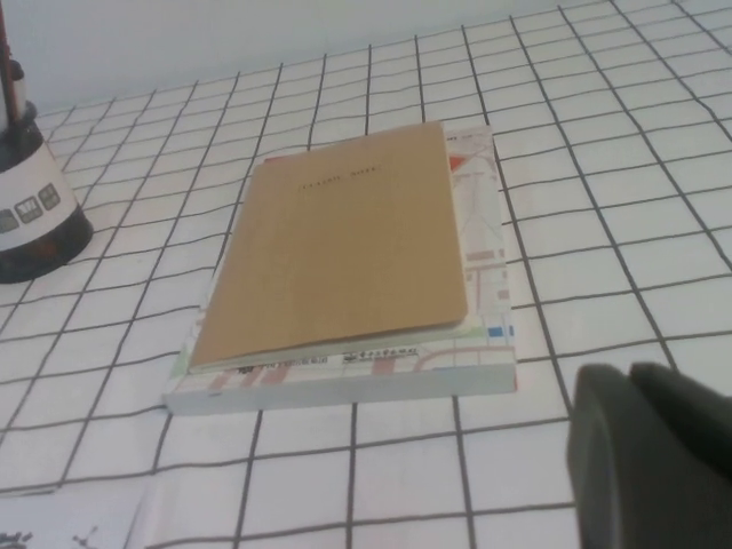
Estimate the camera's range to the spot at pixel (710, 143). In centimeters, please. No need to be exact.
44
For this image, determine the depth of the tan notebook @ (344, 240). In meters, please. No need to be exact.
0.40
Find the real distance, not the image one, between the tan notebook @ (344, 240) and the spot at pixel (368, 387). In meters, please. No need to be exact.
0.10
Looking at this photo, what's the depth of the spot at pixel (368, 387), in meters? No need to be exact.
0.32
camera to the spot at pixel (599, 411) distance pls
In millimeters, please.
100
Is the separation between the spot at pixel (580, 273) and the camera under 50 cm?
Yes.
